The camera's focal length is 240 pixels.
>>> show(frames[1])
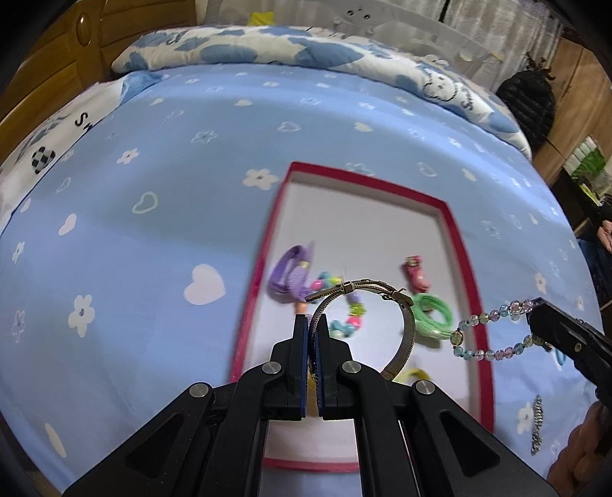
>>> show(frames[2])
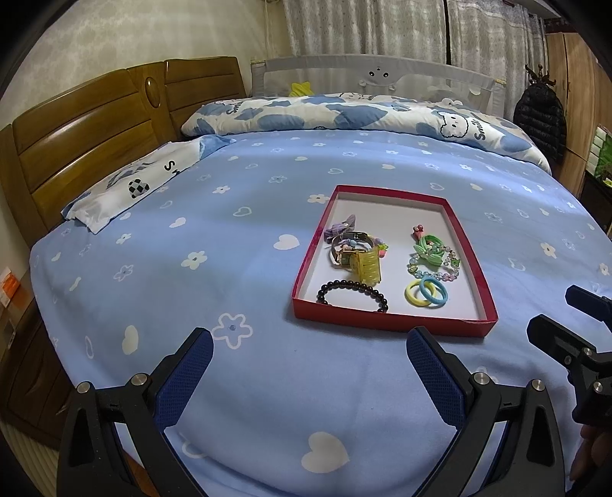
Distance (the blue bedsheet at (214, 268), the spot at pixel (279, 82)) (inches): 69.8
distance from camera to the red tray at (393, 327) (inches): 8.1
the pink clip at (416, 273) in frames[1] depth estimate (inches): 8.5
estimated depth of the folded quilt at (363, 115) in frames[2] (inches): 34.6
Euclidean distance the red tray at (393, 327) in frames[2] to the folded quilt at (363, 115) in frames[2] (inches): 39.2
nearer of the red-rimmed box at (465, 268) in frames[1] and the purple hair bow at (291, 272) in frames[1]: purple hair bow
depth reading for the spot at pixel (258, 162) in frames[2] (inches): 25.4
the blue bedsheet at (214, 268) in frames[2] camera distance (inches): 11.8
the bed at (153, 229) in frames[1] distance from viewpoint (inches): 8.2
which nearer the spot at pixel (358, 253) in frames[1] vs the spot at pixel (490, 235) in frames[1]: spot at pixel (358, 253) in frames[1]
